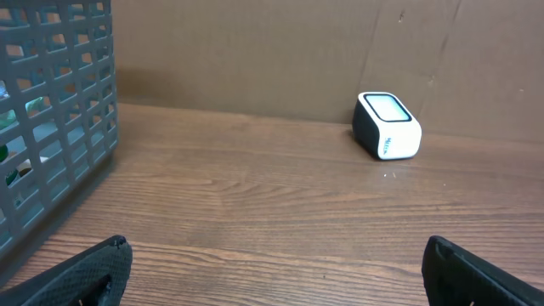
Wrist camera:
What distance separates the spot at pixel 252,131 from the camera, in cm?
Roughly 55.6 cm.
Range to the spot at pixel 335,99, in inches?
Roughly 24.0 in.
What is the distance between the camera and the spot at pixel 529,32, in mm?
Roughly 522 mm.
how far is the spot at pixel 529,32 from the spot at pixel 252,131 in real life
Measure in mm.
Roughly 561 mm.
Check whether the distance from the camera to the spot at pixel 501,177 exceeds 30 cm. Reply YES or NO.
YES.
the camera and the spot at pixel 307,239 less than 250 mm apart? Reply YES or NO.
NO.
